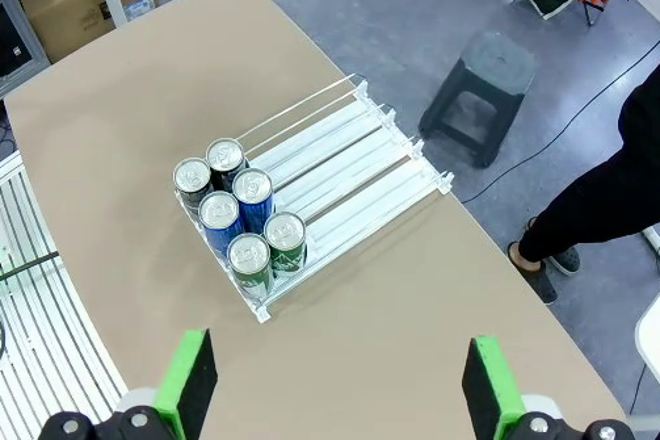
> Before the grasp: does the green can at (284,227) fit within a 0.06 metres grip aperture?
yes
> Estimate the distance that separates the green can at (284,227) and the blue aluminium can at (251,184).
0.073 metres
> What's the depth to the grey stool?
1.512 metres
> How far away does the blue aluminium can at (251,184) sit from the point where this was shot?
0.597 metres
